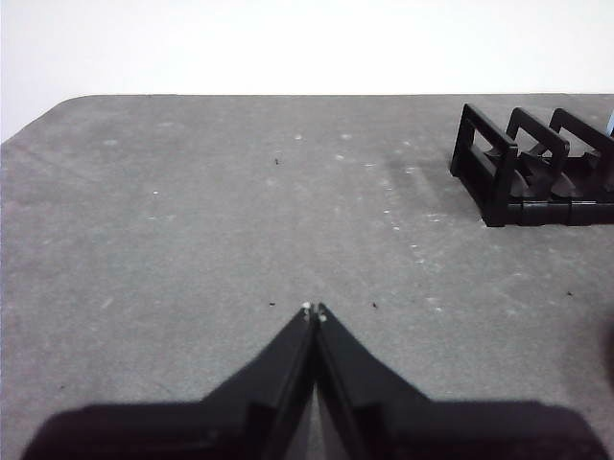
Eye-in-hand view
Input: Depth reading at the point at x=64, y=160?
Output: 0.496 m
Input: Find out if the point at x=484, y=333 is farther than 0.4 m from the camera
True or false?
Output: false
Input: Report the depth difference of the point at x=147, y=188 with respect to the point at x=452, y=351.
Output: 0.169 m
